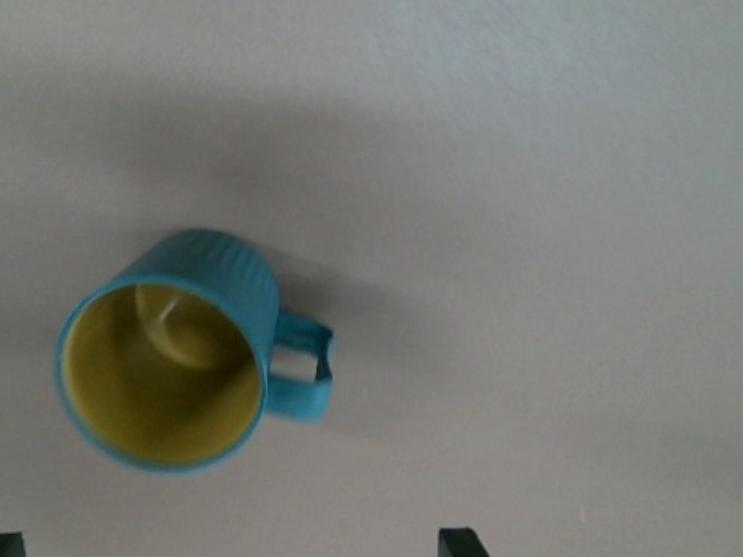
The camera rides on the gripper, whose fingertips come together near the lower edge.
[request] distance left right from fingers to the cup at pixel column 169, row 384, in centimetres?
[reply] left by 4.2 centimetres
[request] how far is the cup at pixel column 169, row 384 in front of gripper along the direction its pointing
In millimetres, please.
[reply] roughly 181 millimetres
